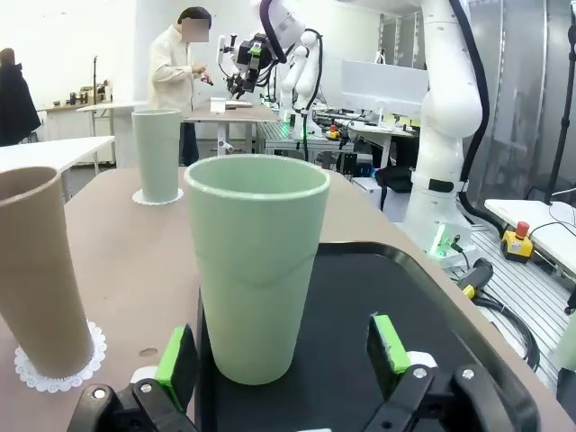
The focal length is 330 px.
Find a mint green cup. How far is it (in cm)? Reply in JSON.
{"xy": [256, 206], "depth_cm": 15.5}
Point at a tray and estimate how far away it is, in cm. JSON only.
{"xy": [328, 391], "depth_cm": 22.8}
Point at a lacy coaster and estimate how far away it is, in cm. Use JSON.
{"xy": [27, 371], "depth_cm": 19.3}
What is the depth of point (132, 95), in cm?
317.8
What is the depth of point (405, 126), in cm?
213.7
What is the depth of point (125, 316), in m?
0.28
